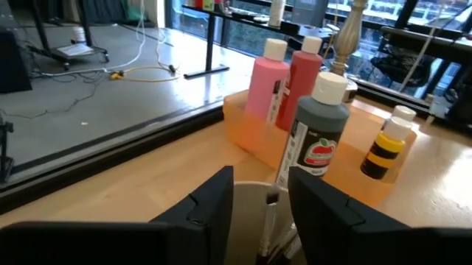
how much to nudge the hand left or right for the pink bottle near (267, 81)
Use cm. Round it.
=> right 3
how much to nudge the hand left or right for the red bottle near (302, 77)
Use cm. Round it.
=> right 9
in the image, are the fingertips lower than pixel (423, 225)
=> No.
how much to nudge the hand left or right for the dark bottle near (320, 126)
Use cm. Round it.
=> right 6
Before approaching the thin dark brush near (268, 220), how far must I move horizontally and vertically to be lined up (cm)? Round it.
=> right 1, down 4
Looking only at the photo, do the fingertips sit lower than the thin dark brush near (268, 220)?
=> No.
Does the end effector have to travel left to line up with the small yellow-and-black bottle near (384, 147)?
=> No.
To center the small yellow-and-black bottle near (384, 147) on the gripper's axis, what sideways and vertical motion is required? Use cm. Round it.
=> right 18, down 7
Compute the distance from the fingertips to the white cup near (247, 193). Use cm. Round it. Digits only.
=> 4
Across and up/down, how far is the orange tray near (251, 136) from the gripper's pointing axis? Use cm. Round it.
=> right 1, down 7
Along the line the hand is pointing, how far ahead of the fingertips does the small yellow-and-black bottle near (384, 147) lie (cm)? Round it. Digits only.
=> 20
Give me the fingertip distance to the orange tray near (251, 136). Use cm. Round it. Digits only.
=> 25
